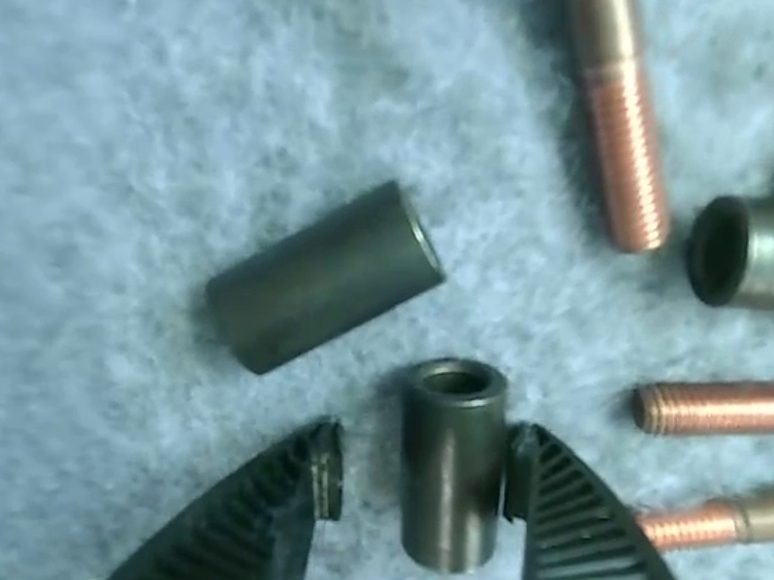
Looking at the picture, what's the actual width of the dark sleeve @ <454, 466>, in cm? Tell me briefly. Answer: Probably around 1.7 centimeters.
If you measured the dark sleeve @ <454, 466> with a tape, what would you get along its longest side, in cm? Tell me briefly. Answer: Estimated 3.7 centimeters.
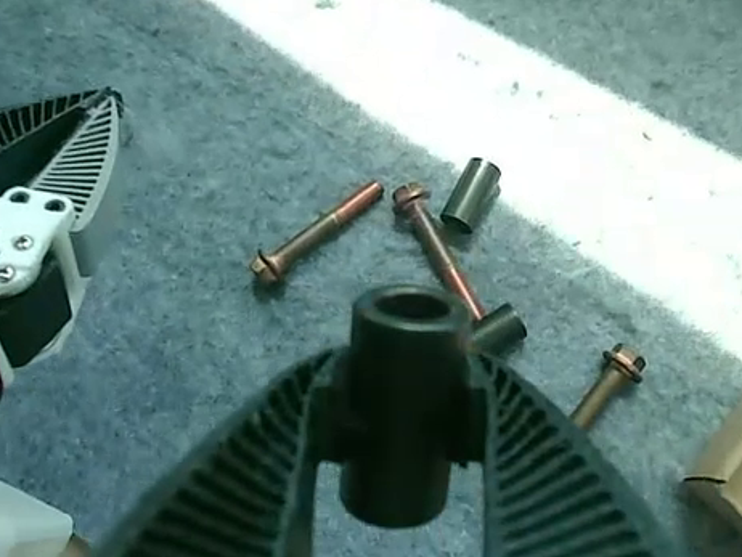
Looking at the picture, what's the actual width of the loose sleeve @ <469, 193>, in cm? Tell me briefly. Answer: Probably around 1.9 centimeters.
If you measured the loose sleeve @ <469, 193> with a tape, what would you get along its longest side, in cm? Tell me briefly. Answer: Estimated 3.7 centimeters.
